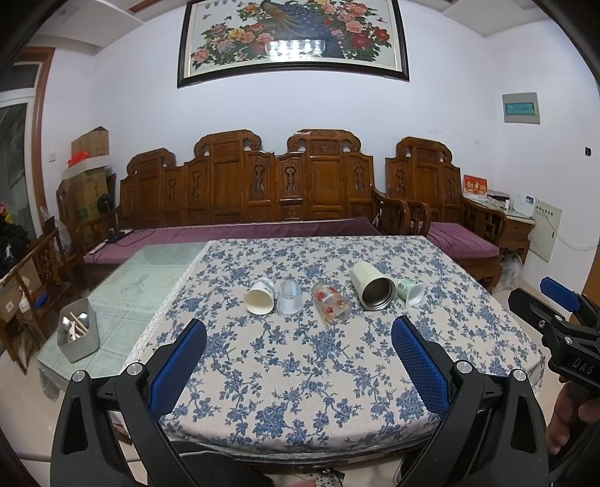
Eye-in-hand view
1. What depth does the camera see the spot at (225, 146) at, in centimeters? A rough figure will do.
Approx. 148 centimeters
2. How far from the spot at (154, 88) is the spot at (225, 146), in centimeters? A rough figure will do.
Approx. 95 centimeters
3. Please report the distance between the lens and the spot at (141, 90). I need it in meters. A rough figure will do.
Approx. 1.25 meters
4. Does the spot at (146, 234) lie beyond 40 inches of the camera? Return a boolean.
True
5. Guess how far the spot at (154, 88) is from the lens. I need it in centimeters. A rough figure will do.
Approx. 127 centimeters
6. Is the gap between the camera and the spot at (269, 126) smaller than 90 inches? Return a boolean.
True
